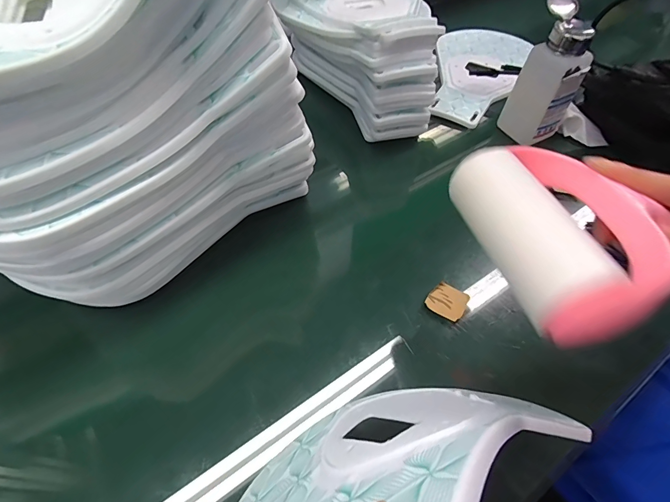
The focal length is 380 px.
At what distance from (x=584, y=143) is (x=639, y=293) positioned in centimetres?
39.2

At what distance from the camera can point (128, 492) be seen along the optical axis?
1.006 m

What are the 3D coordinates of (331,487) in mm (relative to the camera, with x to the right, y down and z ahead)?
(-2, 104, 169)

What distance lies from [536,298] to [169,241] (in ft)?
0.877

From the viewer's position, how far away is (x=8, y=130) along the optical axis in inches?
7.67

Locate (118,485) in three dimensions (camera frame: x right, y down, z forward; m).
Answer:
(-0.563, 0.610, 1.007)

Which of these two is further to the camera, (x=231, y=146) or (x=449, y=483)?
(x=231, y=146)

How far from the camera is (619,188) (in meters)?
0.202

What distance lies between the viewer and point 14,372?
559mm

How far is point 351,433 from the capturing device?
204 mm

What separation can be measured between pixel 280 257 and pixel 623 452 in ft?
1.761

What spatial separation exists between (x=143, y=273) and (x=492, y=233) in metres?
0.269

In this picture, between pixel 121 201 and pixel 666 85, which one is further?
pixel 666 85

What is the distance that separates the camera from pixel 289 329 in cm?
58.9

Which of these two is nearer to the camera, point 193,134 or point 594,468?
point 193,134

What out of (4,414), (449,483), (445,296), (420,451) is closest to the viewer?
(449,483)

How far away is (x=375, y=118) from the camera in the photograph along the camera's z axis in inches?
17.09

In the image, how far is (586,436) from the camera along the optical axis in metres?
0.223

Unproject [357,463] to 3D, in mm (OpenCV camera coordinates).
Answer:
(10, 94, 170)

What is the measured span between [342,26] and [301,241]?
247 mm

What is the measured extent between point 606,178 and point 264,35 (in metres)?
0.221

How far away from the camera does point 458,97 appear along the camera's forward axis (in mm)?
507

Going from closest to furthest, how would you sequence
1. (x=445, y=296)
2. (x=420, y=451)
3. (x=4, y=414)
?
(x=420, y=451) < (x=445, y=296) < (x=4, y=414)
